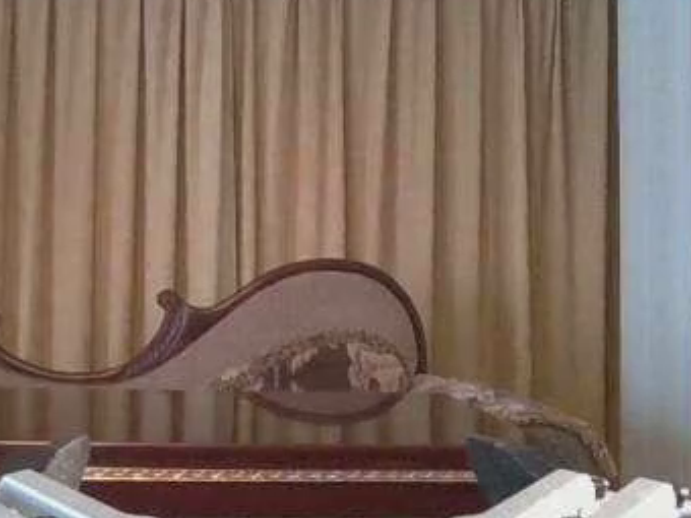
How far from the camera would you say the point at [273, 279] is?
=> Its depth is about 2503 mm.
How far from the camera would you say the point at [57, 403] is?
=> Its depth is about 1068 mm.
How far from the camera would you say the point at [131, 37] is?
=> Its depth is about 2987 mm.
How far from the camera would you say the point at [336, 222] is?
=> Its depth is about 3109 mm.
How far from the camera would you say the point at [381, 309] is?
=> Its depth is about 2528 mm.
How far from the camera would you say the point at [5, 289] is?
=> Its depth is about 2858 mm.
